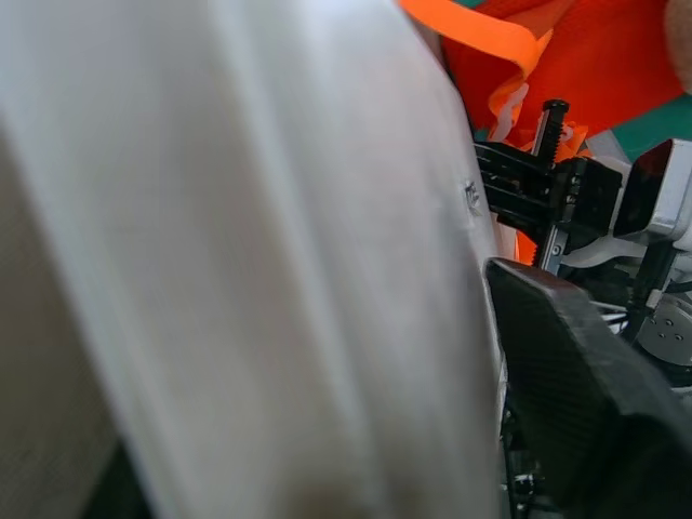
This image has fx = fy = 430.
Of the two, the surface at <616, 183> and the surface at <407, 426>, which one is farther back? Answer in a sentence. The surface at <616, 183> lies farther out.
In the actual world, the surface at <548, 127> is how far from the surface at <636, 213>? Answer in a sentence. It's about 3.6in.
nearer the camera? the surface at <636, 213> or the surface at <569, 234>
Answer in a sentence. The surface at <636, 213> is closest.
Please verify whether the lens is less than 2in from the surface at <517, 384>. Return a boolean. false
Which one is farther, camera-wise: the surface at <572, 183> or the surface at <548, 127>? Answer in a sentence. The surface at <548, 127>, it's more distant.
